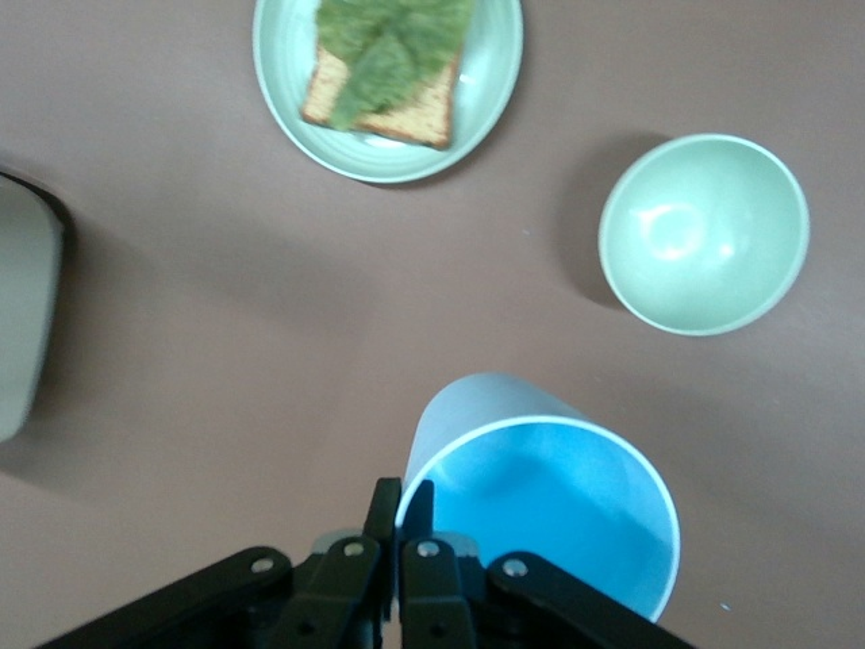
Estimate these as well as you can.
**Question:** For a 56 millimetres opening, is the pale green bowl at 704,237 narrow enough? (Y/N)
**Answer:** N

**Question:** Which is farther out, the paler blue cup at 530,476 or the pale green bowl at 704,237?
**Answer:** the pale green bowl

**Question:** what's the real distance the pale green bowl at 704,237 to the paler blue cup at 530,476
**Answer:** about 0.273 metres

